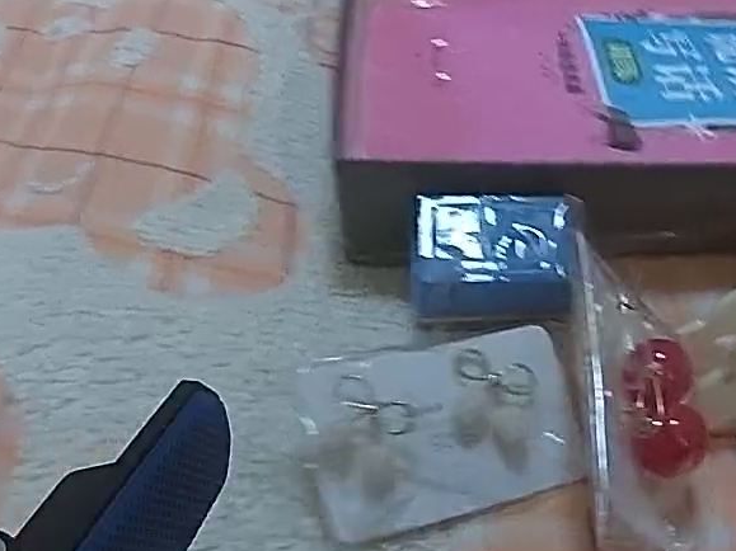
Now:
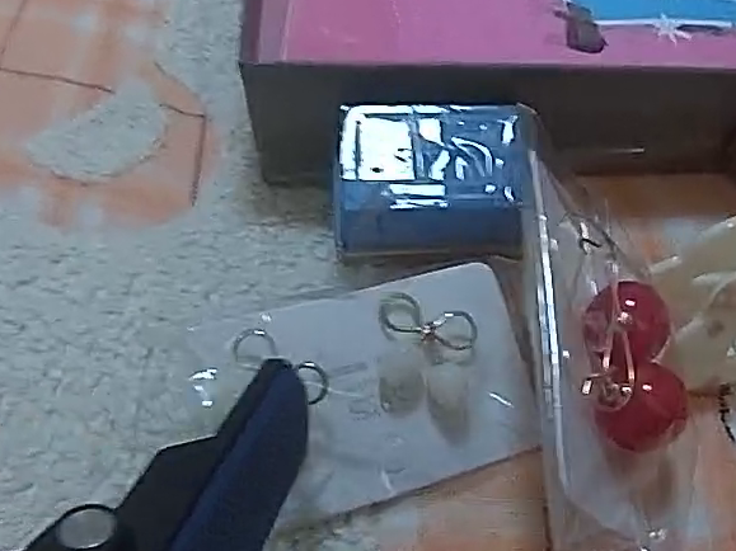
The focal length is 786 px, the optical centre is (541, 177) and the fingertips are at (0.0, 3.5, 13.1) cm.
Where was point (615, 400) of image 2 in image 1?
[649, 433]
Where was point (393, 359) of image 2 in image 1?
[465, 402]
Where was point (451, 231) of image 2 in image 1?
[513, 301]
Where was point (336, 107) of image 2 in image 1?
[412, 196]
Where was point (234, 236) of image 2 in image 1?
[324, 304]
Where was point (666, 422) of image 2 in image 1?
[689, 454]
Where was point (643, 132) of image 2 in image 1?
[675, 219]
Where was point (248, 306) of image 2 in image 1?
[342, 359]
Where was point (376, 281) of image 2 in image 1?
[449, 340]
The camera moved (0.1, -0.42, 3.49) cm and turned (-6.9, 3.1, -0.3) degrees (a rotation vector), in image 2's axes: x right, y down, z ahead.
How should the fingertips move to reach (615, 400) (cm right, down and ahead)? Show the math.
Same point in image 1: (649, 433)
Lens distortion: too large to triangulate
Estimated depth ≈ 13.7 cm
Right of the camera = (x − centre x) × depth ÷ focal length = (615 − 541) × 13.7 ÷ 786 = 1.3 cm
Down from the camera = (y − centre y) × depth ÷ focal length = (400 − 177) × 13.7 ÷ 786 = 3.9 cm
Offset = (right, down, depth) − fingertips = (1.3, 3.9, 13.7) − (0.0, 3.5, 13.1) = (1.3, 0.4, 0.6) cm
Between the fingers? yes
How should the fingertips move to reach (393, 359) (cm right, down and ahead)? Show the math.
Same point in image 1: (465, 402)
Lens distortion: small
Without the rotation = (465, 402) rotated by (6.9, -3.1, 0.3) degrees = (423, 303)
Disparity in y = 303 − 359 = -56 px
Pixels from centre = 303 − 177 = 126 px
Depth = (focal length × move down − pixels from centre × move ahead) ÷ disparity = (786 × (-0.42) − 126 × 3.49) ÷ (-56) = (-330.12 − 439.74) ÷ (-56) = -769.86 ÷ (-56) = 13.7 cm
Right of the camera = (x − centre x) × depth ÷ focal length = (393 − 541) × 13.7 ÷ 786 = -2.6 cm
Down from the camera = (y − centre y) × depth ÷ focal length = (359 − 177) × 13.7 ÷ 786 = 3.2 cm
Offset = (right, down, depth) − fingertips = (-2.6, 3.2, 13.7) − (0.0, 3.5, 13.1) = (-2.6, -0.3, 0.6) cm
Between the fingers? maybe
